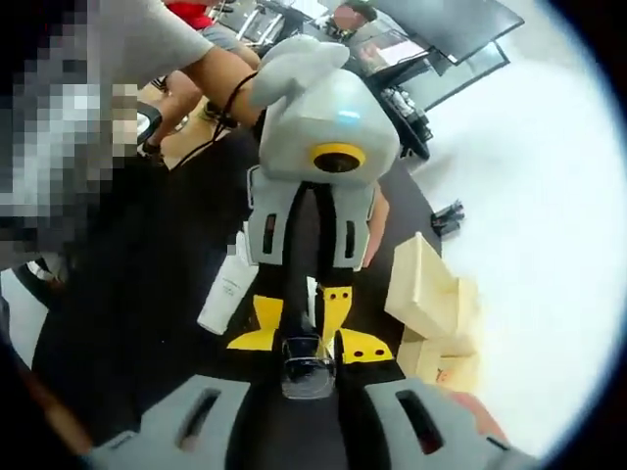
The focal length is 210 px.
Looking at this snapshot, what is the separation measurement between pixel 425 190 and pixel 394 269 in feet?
2.975

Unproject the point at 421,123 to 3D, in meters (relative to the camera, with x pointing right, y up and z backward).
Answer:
(0.739, 0.743, -1.102)

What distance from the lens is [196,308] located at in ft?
0.573

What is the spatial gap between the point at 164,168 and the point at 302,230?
8.03 inches

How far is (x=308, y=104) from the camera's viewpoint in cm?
6.9

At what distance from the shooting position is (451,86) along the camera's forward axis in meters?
1.423

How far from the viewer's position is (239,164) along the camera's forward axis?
0.263 meters

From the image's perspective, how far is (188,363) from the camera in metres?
0.147

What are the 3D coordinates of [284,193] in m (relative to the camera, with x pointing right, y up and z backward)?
(-0.018, 0.028, -0.137)

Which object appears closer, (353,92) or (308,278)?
(353,92)

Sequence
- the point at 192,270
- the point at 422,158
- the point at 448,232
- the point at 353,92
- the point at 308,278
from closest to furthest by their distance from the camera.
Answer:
1. the point at 353,92
2. the point at 192,270
3. the point at 308,278
4. the point at 448,232
5. the point at 422,158

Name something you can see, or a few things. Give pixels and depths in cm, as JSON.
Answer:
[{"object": "white tube", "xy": [223, 294], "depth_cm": 17.8}, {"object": "black table", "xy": [147, 323], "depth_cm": 13.7}, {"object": "bottle", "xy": [307, 370], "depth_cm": 8.9}, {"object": "drawer box", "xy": [432, 294], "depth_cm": 37.1}]

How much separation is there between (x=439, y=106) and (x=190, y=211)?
2510 mm

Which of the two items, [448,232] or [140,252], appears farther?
[448,232]

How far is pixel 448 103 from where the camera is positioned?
1.483 meters

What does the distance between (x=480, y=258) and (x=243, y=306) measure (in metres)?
0.687

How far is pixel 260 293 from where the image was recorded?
139mm

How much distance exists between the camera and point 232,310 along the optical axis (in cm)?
18.2
